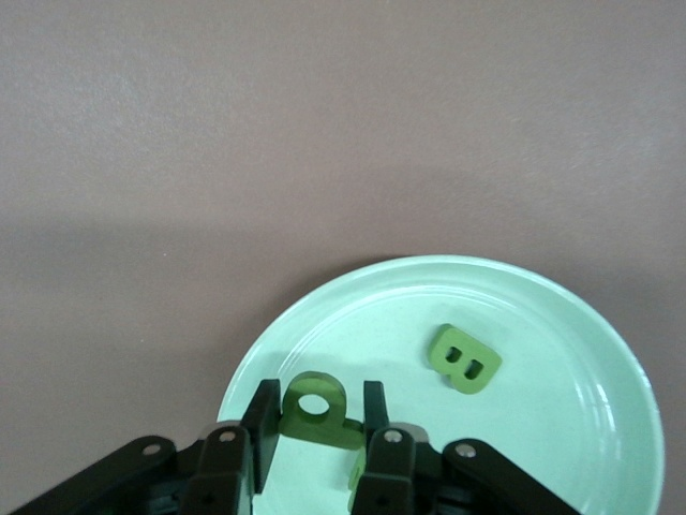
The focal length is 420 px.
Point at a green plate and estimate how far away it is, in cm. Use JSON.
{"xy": [568, 408], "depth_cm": 19.7}
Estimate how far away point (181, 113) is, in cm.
19.0
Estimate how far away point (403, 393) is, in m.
0.202
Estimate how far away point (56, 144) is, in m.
0.193
